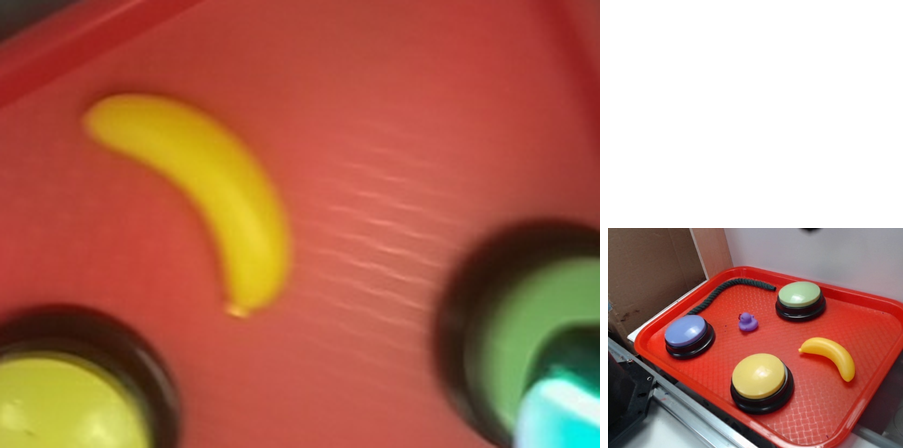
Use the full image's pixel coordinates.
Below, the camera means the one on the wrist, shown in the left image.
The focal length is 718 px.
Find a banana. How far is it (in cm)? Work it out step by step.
Pixel: (204, 193)
Edges: (131, 93), (282, 287)
Span in pixels = √((282 - 131)² + (287 - 93)²) = 246 px
Actual span ≈ 8.6 cm
Distance from the camera = focal length × actual span / span in pixels = 718 × 8.6 / 246 = 25.1 cm
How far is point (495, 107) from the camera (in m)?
0.263
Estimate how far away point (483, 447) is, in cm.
27.0
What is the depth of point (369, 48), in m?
0.260
